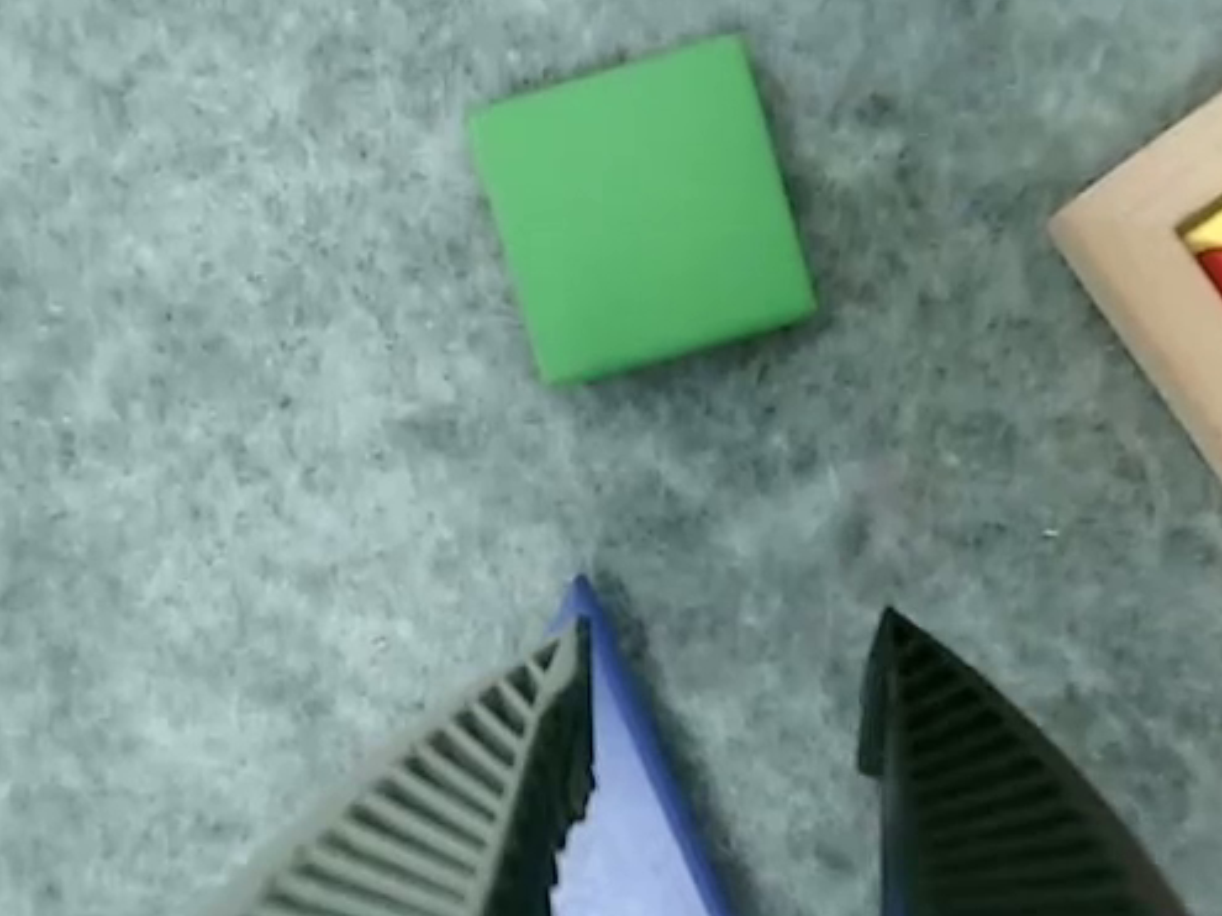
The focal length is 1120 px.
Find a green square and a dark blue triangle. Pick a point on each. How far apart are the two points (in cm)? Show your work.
Green square: pixel (645, 208), depth ≈ 13.7 cm
Dark blue triangle: pixel (635, 865), depth ≈ 15.2 cm
Difference in the image plane ≈ 8.5 cm
Depth difference = 15.2 - 13.7 = 1.5 cm
Total distance = sqrt(difference in the image plane^2 + depth difference^2) = sqrt(8.5^2 + 1.5^2) = 8.6 cm
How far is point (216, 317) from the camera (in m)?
0.163
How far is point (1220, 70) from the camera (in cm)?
14.9
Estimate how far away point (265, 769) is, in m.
0.165
